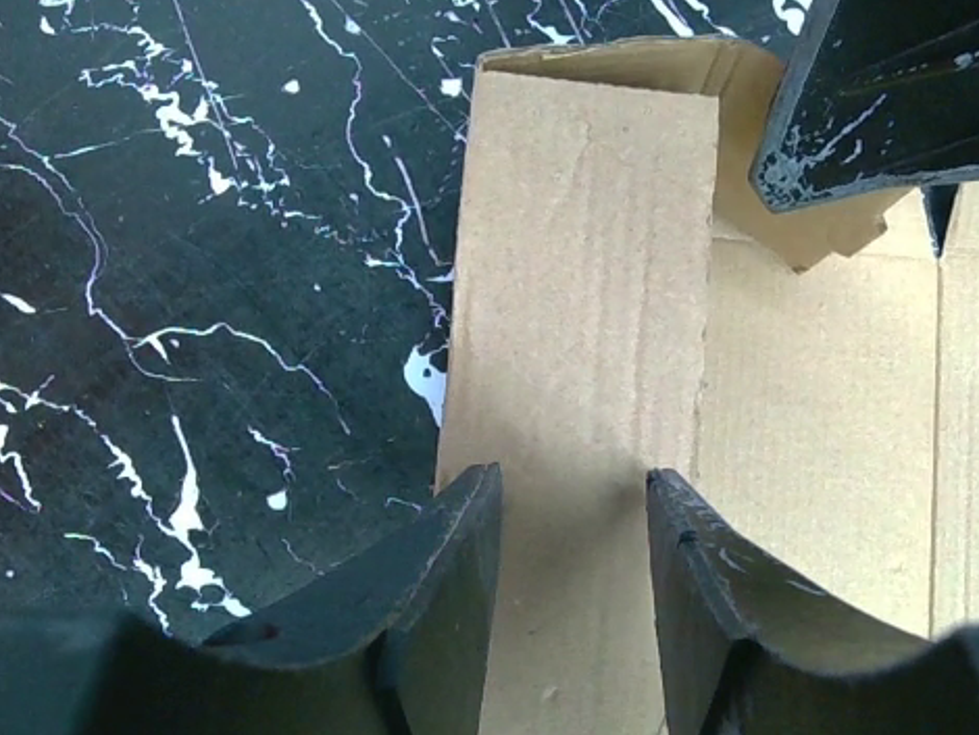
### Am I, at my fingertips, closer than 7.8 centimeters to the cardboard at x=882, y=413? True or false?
False

